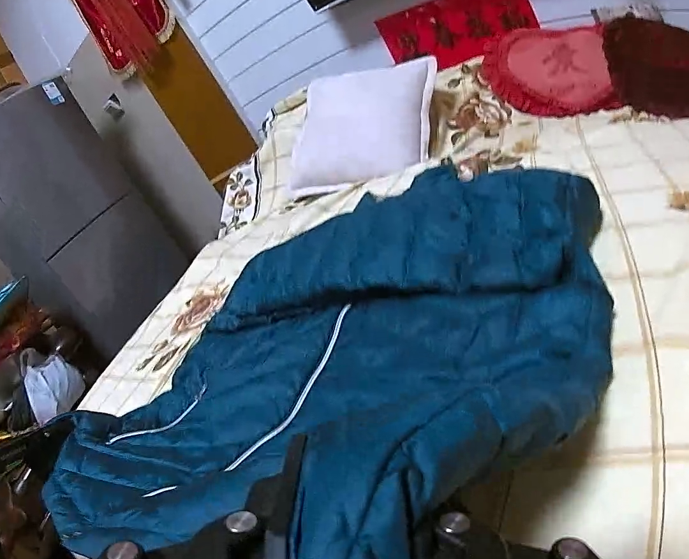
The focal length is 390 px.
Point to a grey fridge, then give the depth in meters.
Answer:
(59,204), 1.205 meters

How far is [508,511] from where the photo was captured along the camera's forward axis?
196mm

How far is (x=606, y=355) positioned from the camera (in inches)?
9.36

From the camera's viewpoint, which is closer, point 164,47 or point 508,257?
point 508,257

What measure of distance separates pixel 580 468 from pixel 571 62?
107.0 cm

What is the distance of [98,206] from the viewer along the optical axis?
4.449 ft

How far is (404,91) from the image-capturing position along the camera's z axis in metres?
0.919

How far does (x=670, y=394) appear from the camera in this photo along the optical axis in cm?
19.4

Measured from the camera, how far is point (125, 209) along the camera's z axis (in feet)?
4.802

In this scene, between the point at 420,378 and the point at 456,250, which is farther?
the point at 456,250

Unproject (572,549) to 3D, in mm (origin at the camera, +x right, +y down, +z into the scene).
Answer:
(50, 55, 58)

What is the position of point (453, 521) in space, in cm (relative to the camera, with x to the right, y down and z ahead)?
(2.6, 5.5, 7.5)

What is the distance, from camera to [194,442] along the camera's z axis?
36.1cm

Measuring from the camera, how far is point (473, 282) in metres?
0.348

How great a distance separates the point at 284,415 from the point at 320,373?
0.056 meters

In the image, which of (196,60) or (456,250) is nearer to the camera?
(456,250)

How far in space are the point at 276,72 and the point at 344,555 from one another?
1.505 meters

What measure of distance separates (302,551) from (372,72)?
3.707ft
